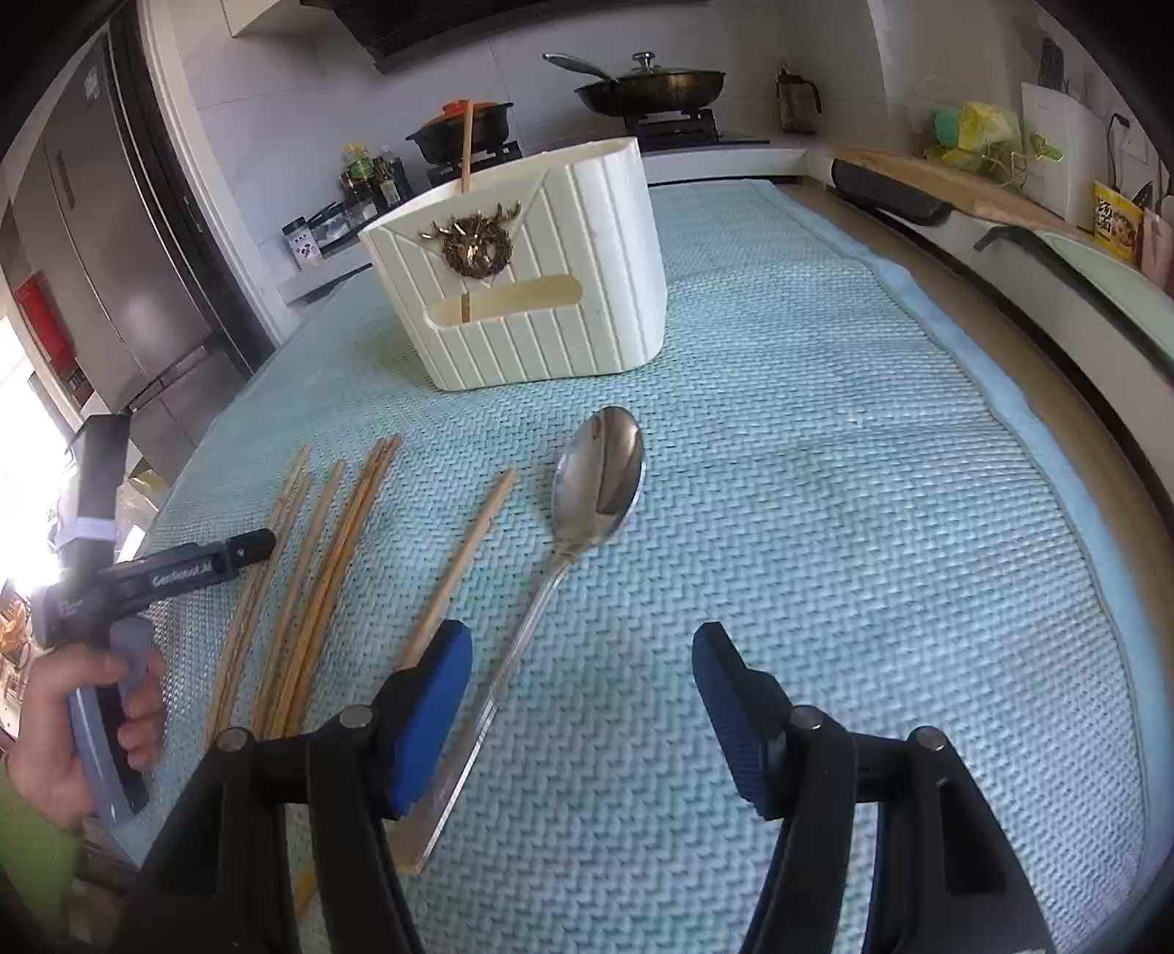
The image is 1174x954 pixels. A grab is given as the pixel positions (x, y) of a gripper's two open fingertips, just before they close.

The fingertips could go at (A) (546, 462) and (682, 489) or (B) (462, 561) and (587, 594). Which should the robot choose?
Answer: A

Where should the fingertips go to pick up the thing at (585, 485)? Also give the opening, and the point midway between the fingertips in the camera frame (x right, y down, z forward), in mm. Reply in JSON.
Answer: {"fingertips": [[545, 475], [668, 498]], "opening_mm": 58, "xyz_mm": [10, -9, 191]}

